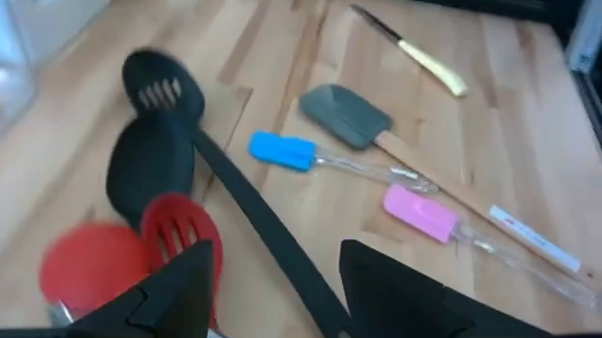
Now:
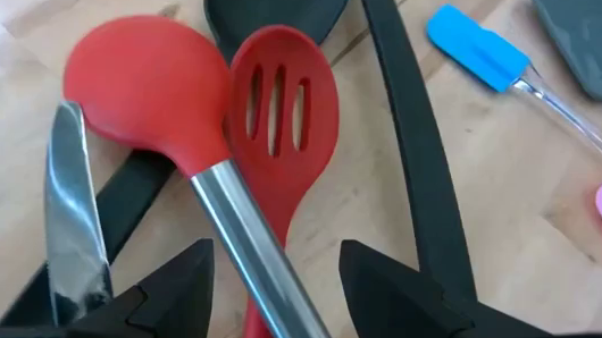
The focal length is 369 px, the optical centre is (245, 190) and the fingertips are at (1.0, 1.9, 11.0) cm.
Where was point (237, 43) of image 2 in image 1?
[139, 215]
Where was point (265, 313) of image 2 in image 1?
out of view
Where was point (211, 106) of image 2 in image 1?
[139, 267]
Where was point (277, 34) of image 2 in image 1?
[162, 201]
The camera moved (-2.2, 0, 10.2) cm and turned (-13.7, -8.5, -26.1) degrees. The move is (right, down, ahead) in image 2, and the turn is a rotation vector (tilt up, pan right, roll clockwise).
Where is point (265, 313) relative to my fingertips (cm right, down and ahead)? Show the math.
Match in image 1: out of view, so can't triangulate
Estimated depth ≈ 12.4 cm
Right of the camera = (x - centre x) · depth / focal length = (265 - 245) · 12.4 / 369 = 0.7 cm
Down from the camera = (y - centre y) · depth / focal length = (313 - 190) · 12.4 / 369 = 4.1 cm
From the fingertips = (right, down, depth) - fingertips = (0.7, 4.1, 12.4) - (1.0, 1.9, 11.0) = (-0.3, 2.2, 1.4) cm
Is that point where the fingertips would close? no
